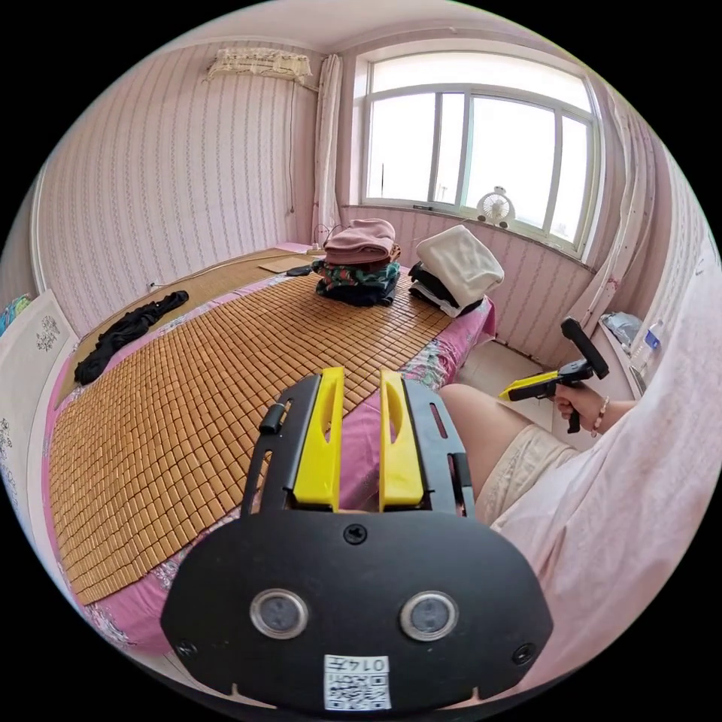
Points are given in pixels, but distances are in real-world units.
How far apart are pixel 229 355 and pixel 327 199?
6.203 ft

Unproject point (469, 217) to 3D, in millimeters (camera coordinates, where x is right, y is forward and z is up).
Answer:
(777, 1219, 1114)

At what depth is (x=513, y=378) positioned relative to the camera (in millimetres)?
1261

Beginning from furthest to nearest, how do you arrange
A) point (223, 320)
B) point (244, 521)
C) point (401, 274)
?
point (401, 274), point (223, 320), point (244, 521)

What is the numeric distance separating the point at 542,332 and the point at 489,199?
3.372 feet

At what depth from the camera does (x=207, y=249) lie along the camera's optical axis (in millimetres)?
1275

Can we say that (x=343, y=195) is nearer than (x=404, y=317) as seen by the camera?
No

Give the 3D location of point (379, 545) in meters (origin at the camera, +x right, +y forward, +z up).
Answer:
(0.004, 0.043, -0.045)

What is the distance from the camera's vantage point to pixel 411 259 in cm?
163.4

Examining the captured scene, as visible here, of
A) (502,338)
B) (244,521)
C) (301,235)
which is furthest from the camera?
(301,235)

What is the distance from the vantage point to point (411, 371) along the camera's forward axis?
1.689 feet

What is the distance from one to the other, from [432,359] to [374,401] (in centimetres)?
22.1

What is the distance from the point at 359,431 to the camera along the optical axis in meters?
0.381

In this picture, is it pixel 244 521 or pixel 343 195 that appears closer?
pixel 244 521

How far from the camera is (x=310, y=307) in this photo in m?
0.747

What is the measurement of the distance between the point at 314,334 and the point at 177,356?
46.7 centimetres

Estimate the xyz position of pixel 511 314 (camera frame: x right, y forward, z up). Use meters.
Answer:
(1.098, 1.329, 0.399)

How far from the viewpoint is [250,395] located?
0.436 meters

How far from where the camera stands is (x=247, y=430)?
0.369 m

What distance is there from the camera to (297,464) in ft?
0.224

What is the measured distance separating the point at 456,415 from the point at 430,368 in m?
0.185

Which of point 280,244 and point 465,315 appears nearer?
point 465,315

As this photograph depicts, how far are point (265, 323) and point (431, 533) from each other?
2.446 ft
